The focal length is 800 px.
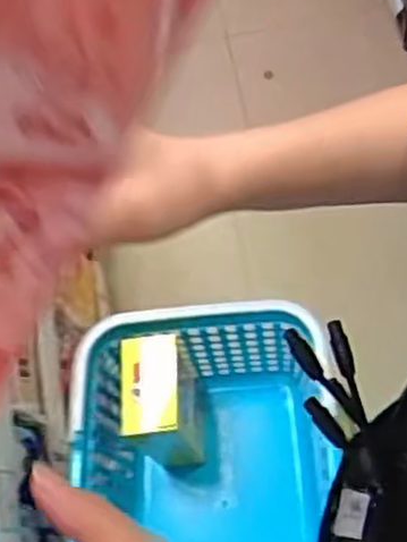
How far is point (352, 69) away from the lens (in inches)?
71.35

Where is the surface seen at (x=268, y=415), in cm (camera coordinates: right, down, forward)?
(8.9, 19.2, 109.3)

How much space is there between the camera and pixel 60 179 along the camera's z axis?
0.170 meters

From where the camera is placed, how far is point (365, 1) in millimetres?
1842

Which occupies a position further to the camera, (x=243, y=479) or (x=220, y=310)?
(x=243, y=479)

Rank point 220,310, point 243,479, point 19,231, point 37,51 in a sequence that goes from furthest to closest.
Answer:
1. point 243,479
2. point 220,310
3. point 19,231
4. point 37,51

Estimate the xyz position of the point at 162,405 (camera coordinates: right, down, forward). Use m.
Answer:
(-0.041, 0.141, 0.880)

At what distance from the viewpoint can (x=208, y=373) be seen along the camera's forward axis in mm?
1090

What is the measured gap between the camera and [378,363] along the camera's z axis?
1600 millimetres

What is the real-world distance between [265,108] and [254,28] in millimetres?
187

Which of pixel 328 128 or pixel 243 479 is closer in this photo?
pixel 328 128

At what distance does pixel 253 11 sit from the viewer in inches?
71.99

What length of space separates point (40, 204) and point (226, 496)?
91.7 centimetres

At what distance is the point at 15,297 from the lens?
7.71 inches

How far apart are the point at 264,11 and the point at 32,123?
1778 mm

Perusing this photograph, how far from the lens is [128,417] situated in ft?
2.894

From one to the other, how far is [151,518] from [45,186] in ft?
2.997

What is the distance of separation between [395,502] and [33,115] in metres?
0.421

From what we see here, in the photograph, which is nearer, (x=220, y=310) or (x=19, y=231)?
(x=19, y=231)

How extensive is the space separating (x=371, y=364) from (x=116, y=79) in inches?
59.42

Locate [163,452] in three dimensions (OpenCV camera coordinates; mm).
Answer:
(-47, 229, 1058)

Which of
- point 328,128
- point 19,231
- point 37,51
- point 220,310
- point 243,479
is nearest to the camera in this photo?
point 37,51

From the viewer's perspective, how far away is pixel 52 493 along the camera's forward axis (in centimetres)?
31.0
